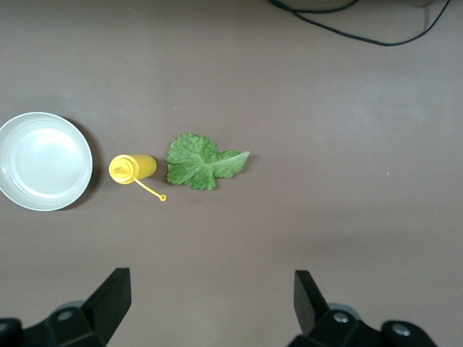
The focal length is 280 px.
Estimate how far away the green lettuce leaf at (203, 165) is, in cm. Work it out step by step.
Real size ≈ 14.1 cm
Edges: (167, 152), (232, 175)
Size in pixels = √((232 − 167)² + (175 − 152)²) = 69 px
Distance = focal length × real size ÷ size in pixels = 280 × 14.1 ÷ 69 = 57.2 cm
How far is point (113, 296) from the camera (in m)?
0.128
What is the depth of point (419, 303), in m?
0.643
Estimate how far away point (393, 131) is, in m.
0.605
